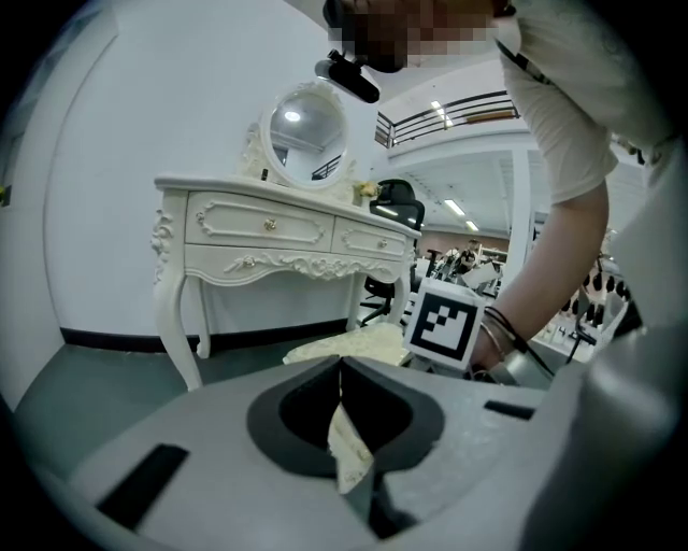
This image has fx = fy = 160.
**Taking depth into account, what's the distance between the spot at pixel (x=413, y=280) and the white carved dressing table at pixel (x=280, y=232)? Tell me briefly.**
Around 39.9 inches.

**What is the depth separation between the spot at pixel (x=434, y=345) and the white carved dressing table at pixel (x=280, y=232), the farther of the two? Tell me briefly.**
The white carved dressing table at pixel (x=280, y=232) is farther by 10.7 inches.

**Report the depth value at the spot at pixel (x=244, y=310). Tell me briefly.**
Maybe 30.6 inches.

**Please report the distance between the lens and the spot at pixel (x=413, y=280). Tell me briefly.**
It's roughly 44.7 inches from the lens.

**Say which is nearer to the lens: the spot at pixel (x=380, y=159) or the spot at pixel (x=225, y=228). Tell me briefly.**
It looks like the spot at pixel (x=225, y=228) is nearer.

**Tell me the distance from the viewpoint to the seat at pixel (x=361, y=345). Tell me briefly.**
Around 14.1 inches.

